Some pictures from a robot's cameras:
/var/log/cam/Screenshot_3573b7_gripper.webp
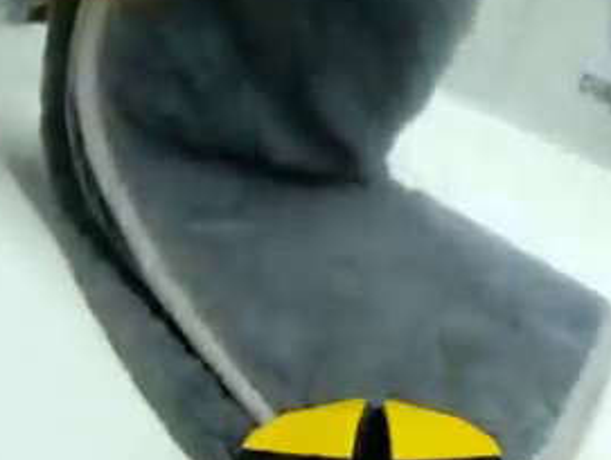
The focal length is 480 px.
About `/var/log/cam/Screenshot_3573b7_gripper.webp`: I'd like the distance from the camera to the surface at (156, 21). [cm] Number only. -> 17.4
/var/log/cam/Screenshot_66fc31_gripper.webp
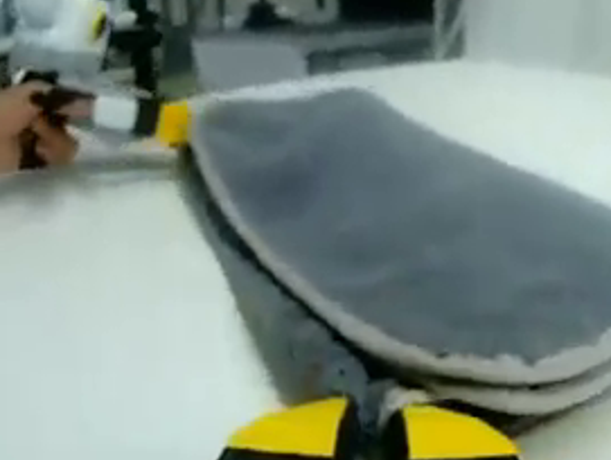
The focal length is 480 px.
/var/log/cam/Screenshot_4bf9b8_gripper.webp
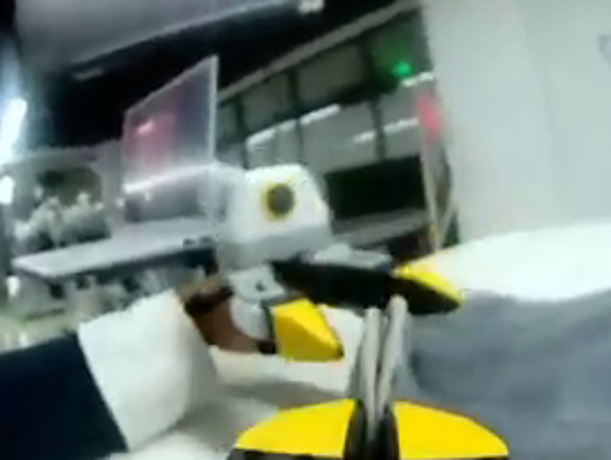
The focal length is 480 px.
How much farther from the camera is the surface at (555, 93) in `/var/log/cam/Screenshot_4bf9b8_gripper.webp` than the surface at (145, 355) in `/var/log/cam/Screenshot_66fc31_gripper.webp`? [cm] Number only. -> 231.4
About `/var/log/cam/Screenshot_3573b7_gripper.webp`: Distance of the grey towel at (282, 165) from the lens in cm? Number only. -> 22.7
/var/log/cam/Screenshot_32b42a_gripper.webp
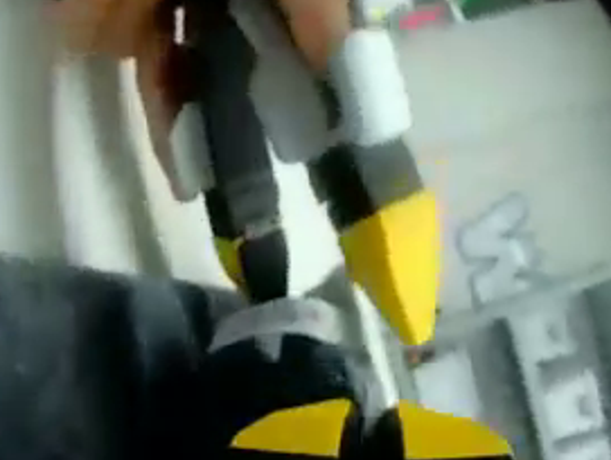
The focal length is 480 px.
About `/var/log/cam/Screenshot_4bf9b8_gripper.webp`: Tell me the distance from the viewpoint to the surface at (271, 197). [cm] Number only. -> 32.4
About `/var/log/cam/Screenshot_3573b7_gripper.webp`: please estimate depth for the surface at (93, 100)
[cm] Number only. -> 17.4
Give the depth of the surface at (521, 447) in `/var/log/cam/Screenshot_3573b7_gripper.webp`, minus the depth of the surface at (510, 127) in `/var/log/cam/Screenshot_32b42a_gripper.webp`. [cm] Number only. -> -249.7
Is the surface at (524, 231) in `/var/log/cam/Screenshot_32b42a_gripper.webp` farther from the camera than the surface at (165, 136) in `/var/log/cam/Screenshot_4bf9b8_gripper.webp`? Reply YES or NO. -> YES
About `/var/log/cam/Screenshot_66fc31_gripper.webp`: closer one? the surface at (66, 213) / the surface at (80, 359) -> surface at (80, 359)
